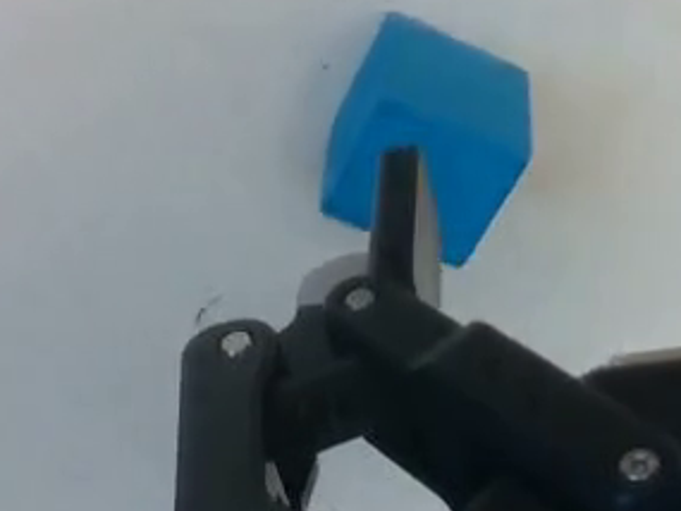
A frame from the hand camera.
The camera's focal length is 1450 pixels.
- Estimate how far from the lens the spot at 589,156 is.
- 487 millimeters
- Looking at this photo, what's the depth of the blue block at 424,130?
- 427 millimeters
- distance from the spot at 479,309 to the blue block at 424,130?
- 122 millimeters
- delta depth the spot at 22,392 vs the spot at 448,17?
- 118 millimeters
